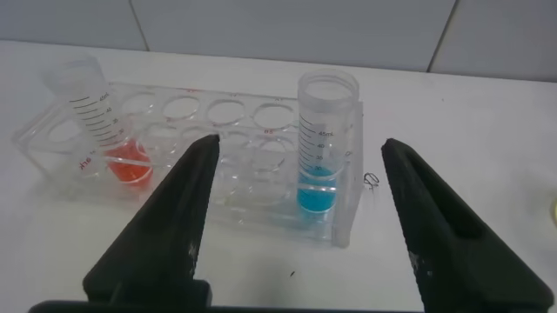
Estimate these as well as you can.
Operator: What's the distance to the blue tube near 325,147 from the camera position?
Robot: The blue tube near 325,147 is at a depth of 0.148 metres.
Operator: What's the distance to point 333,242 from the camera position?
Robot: Point 333,242 is at a depth of 0.216 metres.
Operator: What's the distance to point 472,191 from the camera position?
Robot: Point 472,191 is at a depth of 0.242 metres.
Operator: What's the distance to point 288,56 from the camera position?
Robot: Point 288,56 is at a depth of 0.389 metres.
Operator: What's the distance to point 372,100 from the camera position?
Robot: Point 372,100 is at a depth of 0.331 metres.
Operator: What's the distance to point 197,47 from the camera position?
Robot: Point 197,47 is at a depth of 0.405 metres.
